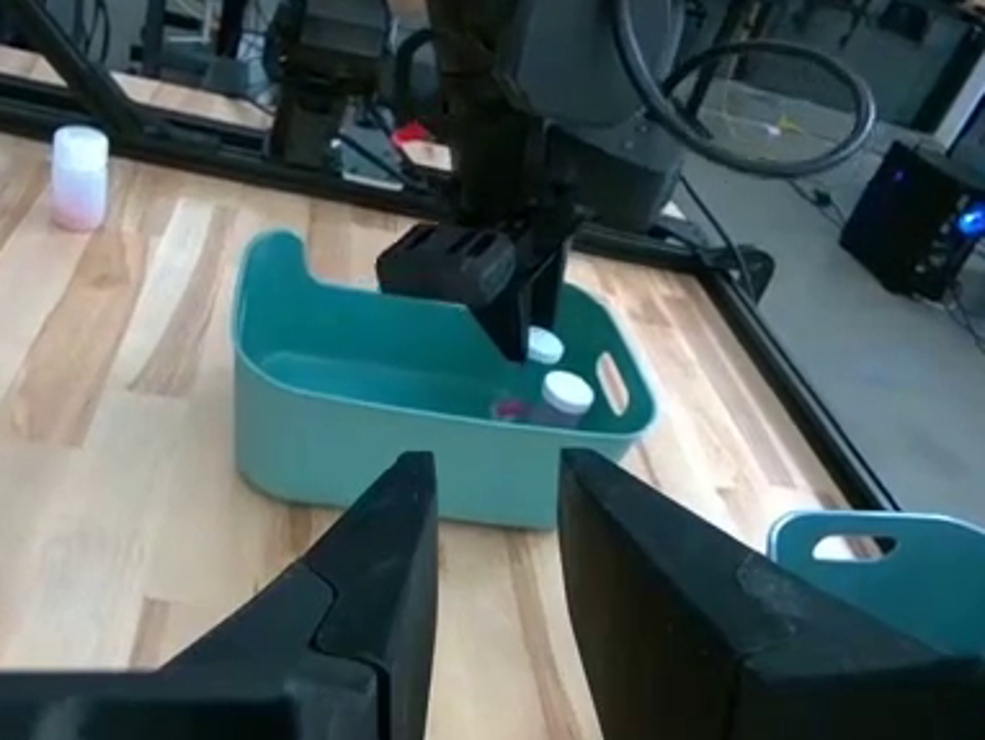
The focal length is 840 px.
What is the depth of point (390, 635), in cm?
6.2
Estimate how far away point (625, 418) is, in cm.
41.4
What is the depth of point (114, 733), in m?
0.04
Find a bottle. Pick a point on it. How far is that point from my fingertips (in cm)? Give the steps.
Where the fingertips would meet: at (515, 492), depth: about 10.9 cm
Bottle: at (81, 158), depth: about 52.1 cm
Forward = object depth - fingertip depth = 52.1 - 10.9 = 41.2 cm
Right of the fingertips: about -23.0 cm
Down from the fingertips: about -13.7 cm
Distance = sqrt(forward^2 + right^2 + down^2) = sqrt(41.2^2 + (-23.0)^2 + (-13.7)^2) = 49.1 cm
